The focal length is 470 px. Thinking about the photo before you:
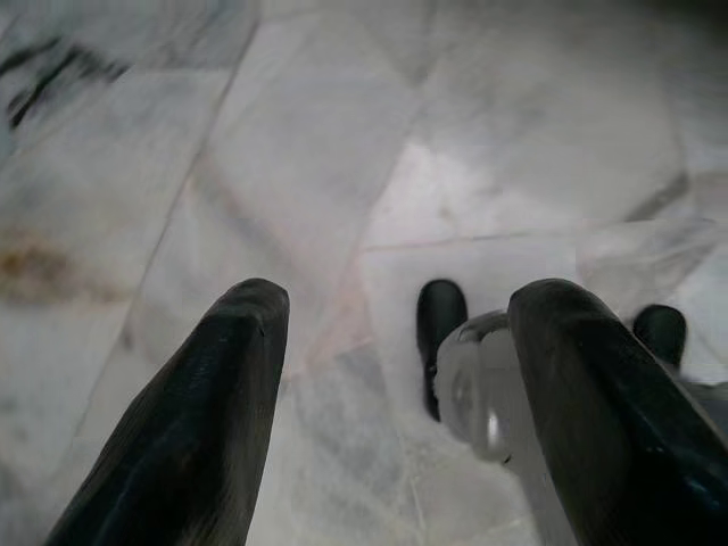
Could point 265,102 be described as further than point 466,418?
Yes

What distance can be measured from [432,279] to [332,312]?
14.3 cm

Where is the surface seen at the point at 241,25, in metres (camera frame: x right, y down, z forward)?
(-0.181, -0.347, 0.653)

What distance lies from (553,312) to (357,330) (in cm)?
55.2

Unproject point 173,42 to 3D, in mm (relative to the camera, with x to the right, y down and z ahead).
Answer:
(-283, -329, 665)

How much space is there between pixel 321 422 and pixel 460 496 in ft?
0.684

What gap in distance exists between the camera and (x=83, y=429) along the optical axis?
2.197ft

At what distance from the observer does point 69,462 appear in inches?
26.38

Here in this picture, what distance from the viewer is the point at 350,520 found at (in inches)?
24.62

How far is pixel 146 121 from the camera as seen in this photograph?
2.195ft

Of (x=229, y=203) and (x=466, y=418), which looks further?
(x=229, y=203)

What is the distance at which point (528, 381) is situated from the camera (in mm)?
95

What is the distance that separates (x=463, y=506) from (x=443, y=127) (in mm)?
507

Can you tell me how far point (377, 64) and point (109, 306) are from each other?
1.697 feet

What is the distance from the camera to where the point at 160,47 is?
668 mm

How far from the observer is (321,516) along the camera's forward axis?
629 mm

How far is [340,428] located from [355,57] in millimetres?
509

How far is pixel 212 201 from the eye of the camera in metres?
0.653

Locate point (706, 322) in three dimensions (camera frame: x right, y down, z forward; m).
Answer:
(0.440, 0.068, 0.602)

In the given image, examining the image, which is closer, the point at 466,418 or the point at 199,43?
the point at 466,418

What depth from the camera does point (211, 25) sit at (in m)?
0.658
